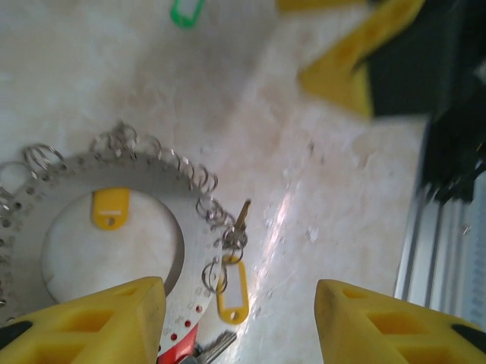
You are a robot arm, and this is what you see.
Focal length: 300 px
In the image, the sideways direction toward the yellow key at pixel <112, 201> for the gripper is left.
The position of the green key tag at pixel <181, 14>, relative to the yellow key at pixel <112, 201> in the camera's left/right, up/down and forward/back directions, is 35 mm right, 160 mm up and 59 mm forward.
